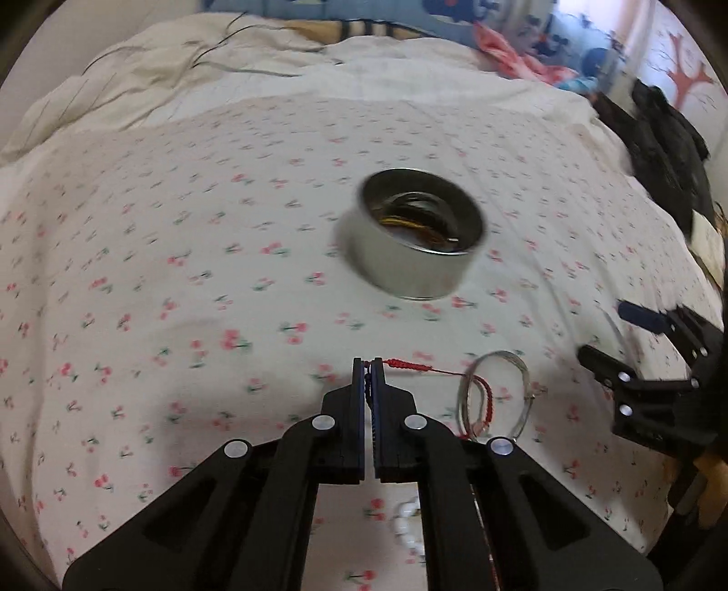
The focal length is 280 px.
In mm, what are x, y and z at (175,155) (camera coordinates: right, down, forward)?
(-234, -177, 260)

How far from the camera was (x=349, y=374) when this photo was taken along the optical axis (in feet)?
0.512

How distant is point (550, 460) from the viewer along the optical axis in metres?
0.135

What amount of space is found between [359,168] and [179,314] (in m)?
0.221

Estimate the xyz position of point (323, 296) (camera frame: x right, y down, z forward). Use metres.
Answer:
(-0.025, 0.000, 0.182)

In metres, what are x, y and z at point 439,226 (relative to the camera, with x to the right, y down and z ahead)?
(0.063, -0.057, 0.218)

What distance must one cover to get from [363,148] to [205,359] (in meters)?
0.272

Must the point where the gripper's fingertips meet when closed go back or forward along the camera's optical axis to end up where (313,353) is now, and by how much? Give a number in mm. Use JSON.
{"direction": "forward", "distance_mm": 30}

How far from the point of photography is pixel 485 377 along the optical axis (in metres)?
0.165

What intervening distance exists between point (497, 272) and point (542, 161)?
278 millimetres

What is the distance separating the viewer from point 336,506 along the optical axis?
0.119 meters

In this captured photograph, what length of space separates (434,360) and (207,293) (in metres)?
0.156

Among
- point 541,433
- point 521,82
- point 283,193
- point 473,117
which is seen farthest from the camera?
point 521,82

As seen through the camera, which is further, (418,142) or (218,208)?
(418,142)

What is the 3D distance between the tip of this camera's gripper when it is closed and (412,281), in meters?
0.077

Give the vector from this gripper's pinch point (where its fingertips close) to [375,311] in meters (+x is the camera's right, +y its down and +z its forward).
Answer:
(0.009, -0.025, 0.050)

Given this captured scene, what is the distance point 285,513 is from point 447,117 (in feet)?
1.546

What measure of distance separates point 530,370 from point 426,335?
8.5cm

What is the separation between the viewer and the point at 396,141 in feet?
1.013

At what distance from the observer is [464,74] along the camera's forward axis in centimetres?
46.2

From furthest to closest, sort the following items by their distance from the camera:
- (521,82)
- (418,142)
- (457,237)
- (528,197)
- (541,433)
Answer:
(521,82), (418,142), (528,197), (457,237), (541,433)

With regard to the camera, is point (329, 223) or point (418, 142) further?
point (418, 142)

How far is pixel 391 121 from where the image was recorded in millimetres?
332

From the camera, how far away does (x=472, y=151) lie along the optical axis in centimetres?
31.3

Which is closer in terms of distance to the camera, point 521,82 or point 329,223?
point 329,223

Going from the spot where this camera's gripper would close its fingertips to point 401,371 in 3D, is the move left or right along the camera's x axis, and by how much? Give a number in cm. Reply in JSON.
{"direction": "right", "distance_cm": 2.3}

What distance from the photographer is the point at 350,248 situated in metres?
0.212
